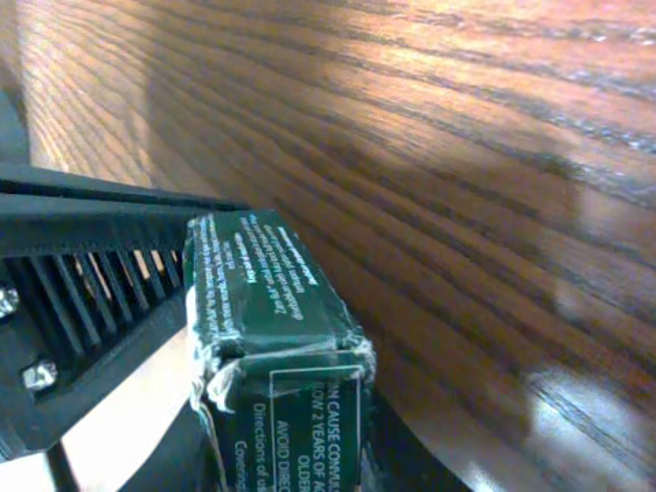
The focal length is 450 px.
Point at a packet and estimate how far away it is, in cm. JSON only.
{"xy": [272, 343], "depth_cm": 6.7}
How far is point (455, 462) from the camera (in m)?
0.084
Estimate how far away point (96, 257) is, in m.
0.105
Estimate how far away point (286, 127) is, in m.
0.111
